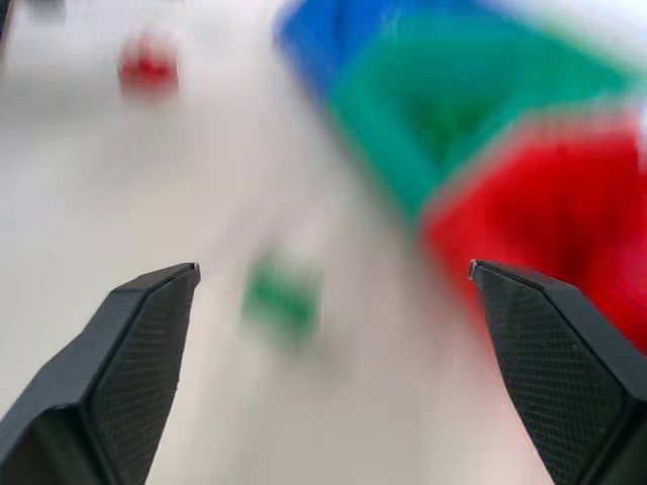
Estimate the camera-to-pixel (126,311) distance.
I'd say 68 mm.
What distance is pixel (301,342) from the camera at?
Pixel (301,342) sits about 177 mm away.
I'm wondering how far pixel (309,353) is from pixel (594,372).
Looks like 126 mm.
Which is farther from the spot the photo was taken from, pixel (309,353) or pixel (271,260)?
Pixel (271,260) is more distant.
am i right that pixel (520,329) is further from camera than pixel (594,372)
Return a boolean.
true
